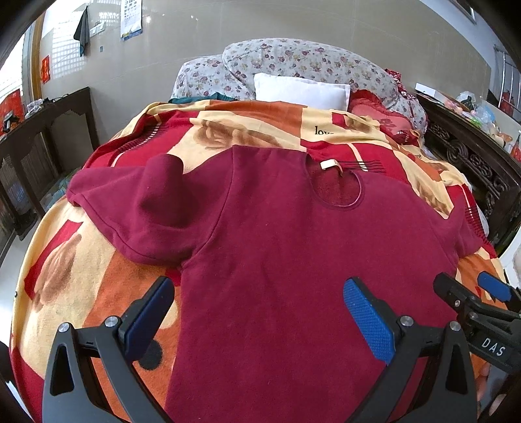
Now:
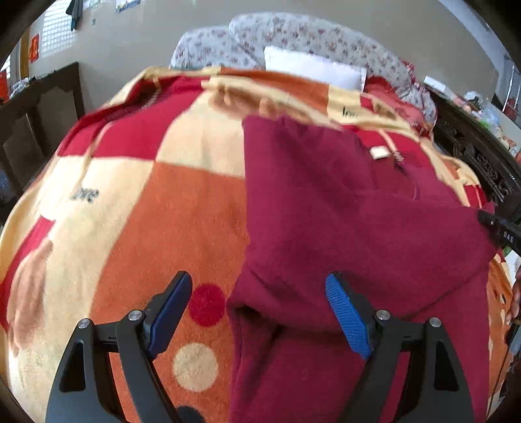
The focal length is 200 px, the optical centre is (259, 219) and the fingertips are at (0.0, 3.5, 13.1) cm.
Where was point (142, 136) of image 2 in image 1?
[144, 165]
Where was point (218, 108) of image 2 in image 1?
[201, 141]
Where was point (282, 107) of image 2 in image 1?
[250, 135]
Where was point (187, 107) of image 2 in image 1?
[177, 141]
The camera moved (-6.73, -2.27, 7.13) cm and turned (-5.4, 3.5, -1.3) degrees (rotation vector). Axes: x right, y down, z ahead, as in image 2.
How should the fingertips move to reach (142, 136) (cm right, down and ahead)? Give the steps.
Same point in image 1: (144, 165)
Lens distortion: too large to triangulate
Estimated depth ≈ 19.4 cm
Right of the camera ≈ -13.8 cm
Down from the camera ≈ -9.8 cm
From the fingertips = (right, down, depth) - fingertips = (-13.8, -9.8, 19.4) - (0.0, 3.5, 13.1) = (-13.8, -13.3, 6.3) cm
If I closed now, would that point be between the fingertips? no
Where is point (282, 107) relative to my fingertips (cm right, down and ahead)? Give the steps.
Same point in image 1: (250, 135)
Lens distortion: too large to triangulate
Estimated depth ≈ 26.8 cm
Right of the camera ≈ 3.5 cm
Down from the camera ≈ -16.9 cm
From the fingertips = (right, down, depth) - fingertips = (3.5, -16.9, 26.8) - (0.0, 3.5, 13.1) = (3.5, -20.4, 13.7) cm
If I closed now, would that point be between the fingertips? no
